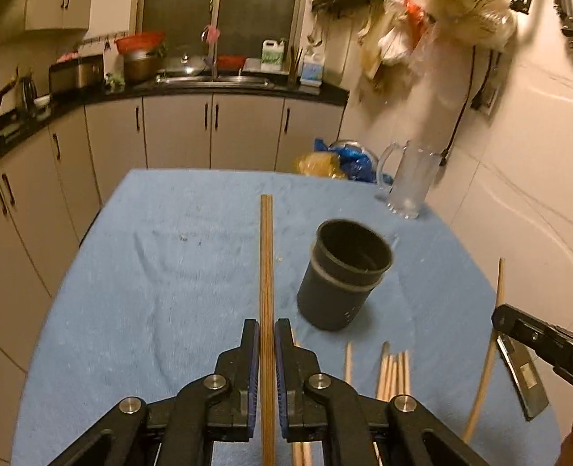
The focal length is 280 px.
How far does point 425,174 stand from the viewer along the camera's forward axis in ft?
1.63

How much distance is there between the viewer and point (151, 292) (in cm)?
29.3

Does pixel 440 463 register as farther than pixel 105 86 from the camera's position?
No

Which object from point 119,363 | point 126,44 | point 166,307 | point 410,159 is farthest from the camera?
point 126,44

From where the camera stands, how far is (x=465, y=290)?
1.311ft

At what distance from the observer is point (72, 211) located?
1.10m

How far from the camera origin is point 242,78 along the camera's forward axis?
4.907 ft

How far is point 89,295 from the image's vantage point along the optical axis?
0.871ft

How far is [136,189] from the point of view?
466 mm

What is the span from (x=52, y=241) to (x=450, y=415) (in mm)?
1437

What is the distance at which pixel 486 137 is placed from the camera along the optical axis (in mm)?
545

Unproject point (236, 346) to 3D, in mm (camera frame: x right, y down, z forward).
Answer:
(-51, 116, 262)

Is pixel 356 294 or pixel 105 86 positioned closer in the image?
pixel 356 294

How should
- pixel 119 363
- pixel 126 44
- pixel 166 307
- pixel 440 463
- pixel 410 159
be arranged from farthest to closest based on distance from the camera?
pixel 126 44
pixel 410 159
pixel 166 307
pixel 119 363
pixel 440 463

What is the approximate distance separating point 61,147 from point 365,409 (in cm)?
144.3

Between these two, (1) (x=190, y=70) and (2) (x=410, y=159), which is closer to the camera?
(2) (x=410, y=159)

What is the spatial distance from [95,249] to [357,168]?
865 mm

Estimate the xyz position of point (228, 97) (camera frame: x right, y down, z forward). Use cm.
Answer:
(-28.1, -69.6, 126.0)

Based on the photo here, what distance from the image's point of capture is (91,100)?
1.06 metres

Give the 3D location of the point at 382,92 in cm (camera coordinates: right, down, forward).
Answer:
(39.5, -57.7, 97.2)

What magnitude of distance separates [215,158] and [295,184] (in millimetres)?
1027

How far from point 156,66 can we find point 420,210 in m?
1.74

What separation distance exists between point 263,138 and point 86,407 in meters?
1.44
